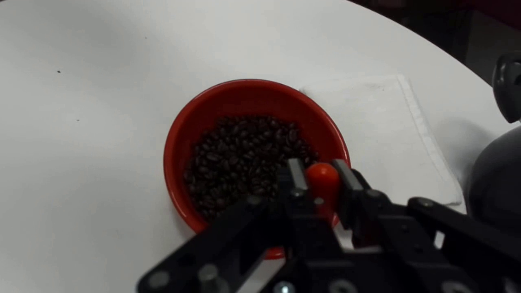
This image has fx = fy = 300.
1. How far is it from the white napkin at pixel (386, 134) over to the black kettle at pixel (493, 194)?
11.6 cm.
